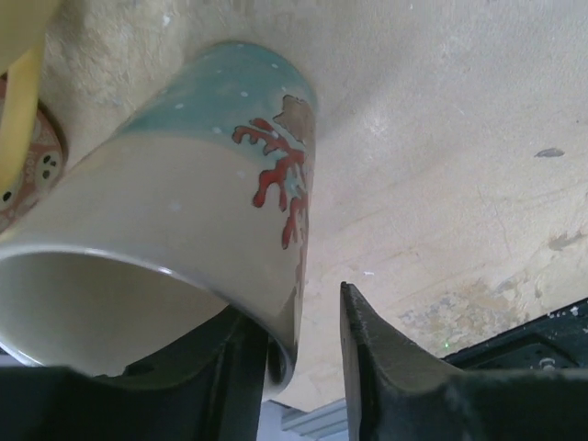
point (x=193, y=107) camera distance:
14 centimeters.
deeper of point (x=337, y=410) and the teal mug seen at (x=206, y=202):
Point (x=337, y=410).
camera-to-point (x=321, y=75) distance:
19 centimeters.
